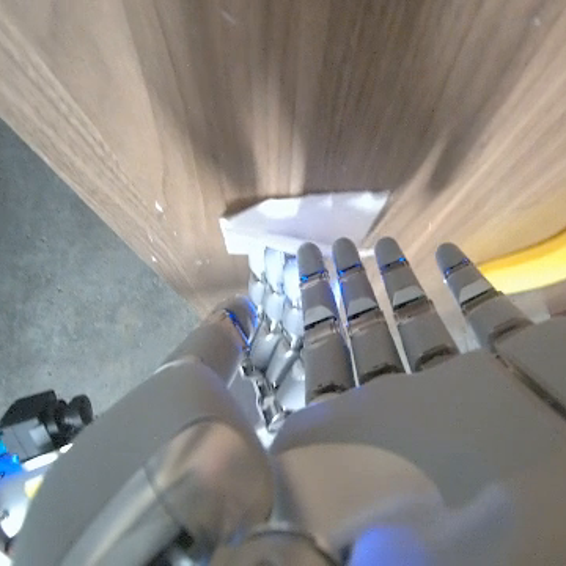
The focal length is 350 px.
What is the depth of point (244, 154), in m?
0.16
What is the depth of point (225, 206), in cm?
20.2
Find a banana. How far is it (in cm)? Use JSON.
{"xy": [544, 250], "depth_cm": 30.0}
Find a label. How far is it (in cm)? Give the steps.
Location: (304, 219)
Edges: (219, 223), (373, 223)
Apparent span = 373 - 219 = 154 px
Physical span: about 10.1 cm
Distance from the camera = focal length * physical span / apparent span = 350 * 10.1 / 154 = 23.0 cm
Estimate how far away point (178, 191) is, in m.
0.18
